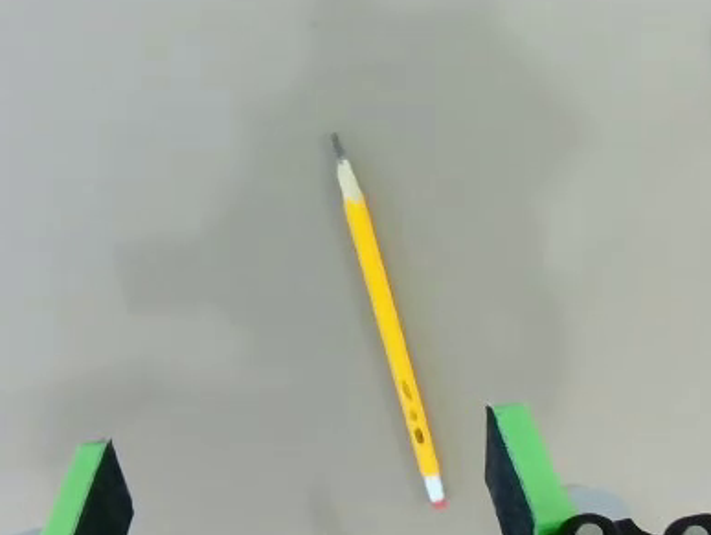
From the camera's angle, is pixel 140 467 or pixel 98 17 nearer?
pixel 98 17

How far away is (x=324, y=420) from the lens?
269 mm

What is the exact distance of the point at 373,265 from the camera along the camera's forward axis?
0.789 feet

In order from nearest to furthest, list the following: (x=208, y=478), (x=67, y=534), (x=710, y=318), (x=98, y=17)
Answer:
(x=67, y=534), (x=98, y=17), (x=710, y=318), (x=208, y=478)

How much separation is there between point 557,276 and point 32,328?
21.7 centimetres

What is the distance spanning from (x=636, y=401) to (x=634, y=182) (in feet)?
0.30

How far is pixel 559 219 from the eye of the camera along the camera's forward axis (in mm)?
240

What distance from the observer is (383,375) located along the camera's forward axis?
0.26 metres

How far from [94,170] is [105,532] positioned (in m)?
0.16

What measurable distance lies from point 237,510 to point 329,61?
0.20 m

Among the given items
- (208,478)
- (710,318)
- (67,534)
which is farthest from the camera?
(208,478)

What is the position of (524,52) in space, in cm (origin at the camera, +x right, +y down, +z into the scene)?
(6.1, -7.5, 22.2)

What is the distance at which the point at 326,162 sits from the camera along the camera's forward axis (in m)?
0.24

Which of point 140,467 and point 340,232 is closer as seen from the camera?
point 340,232

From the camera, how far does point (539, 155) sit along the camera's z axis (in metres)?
0.23

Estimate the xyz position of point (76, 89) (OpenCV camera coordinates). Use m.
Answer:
(-0.105, -0.068, 0.231)

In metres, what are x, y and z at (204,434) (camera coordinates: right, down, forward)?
(-0.063, 0.072, 0.274)

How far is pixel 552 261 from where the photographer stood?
245mm

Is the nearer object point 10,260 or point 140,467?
point 10,260

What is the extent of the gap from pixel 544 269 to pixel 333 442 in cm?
11.1

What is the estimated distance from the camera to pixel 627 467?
0.27 metres

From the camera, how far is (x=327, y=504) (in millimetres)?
283

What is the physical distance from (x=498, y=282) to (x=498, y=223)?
0.02 m
